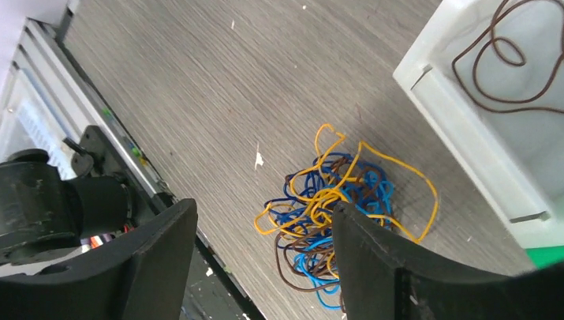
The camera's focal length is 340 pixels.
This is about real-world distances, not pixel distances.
line length the point at (x=321, y=86) to the point at (x=223, y=138) - 103 millimetres.
camera range to the point at (x=397, y=75) - 205 millimetres.
the point at (x=397, y=75)–the point at (x=360, y=121) distance - 53 millimetres.
the point at (x=374, y=109) depth from viewpoint - 247 millimetres.
